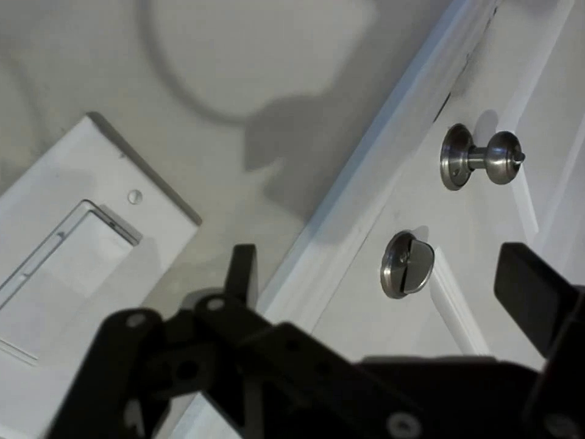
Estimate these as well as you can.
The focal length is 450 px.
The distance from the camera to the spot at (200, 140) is 24.0cm.
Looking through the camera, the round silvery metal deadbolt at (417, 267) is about 40.0cm away.
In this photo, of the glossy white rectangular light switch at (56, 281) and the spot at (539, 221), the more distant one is the spot at (539, 221).
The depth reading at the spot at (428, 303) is 46.6cm.
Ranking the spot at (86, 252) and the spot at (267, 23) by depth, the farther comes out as the spot at (267, 23).
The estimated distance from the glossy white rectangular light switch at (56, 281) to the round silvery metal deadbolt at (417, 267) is 29.9cm.
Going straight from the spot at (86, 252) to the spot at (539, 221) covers 70.2cm.
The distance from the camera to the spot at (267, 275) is 28.4cm.
